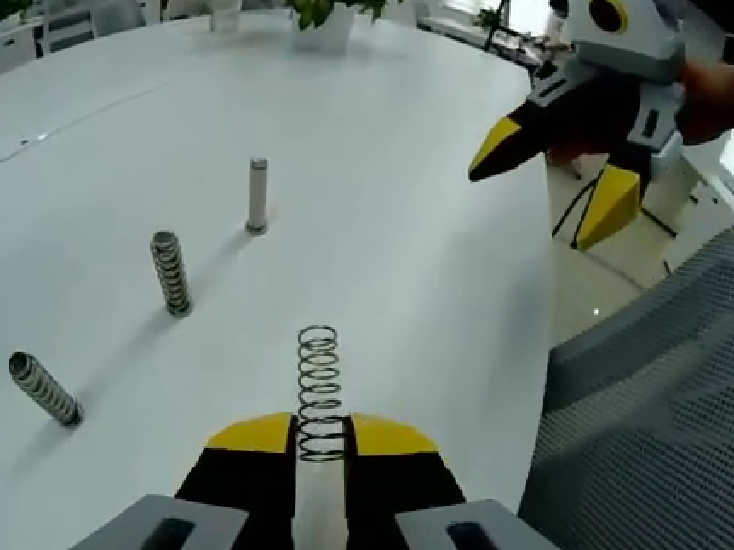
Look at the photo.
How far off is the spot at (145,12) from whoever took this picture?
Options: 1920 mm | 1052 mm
1920 mm
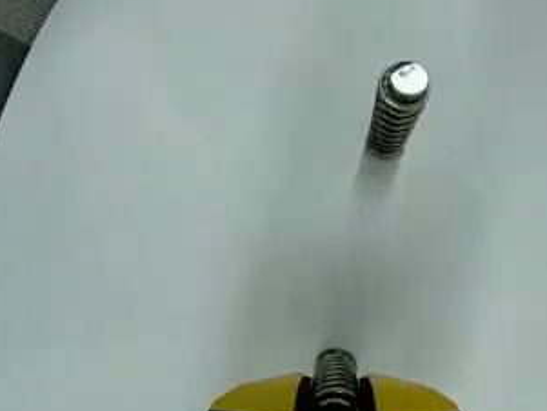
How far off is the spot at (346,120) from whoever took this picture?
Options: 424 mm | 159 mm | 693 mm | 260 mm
159 mm
